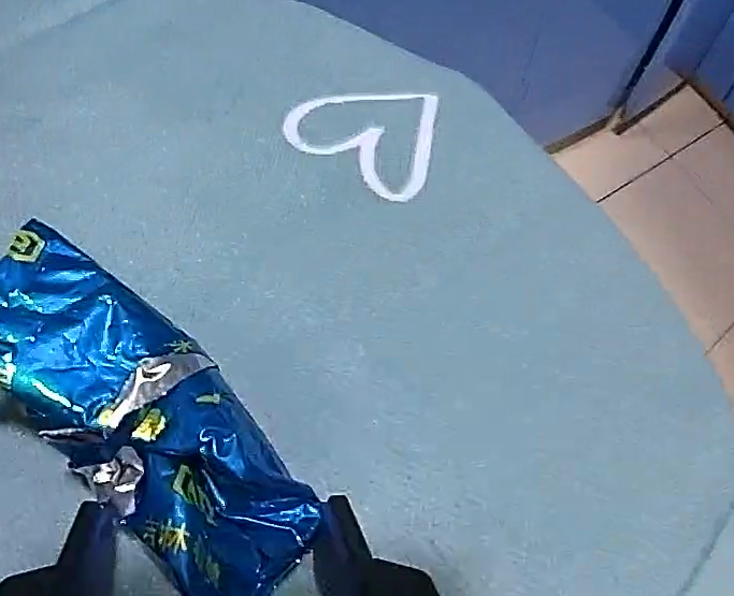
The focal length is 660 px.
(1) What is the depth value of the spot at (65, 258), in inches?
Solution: 4.6
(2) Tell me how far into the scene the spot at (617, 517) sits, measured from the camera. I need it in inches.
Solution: 5.4
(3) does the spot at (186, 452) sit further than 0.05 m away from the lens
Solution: Yes
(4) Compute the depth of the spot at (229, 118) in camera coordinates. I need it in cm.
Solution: 17.2
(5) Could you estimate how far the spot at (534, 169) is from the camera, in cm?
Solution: 18.5
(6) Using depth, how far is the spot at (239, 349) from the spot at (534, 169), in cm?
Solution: 10.2
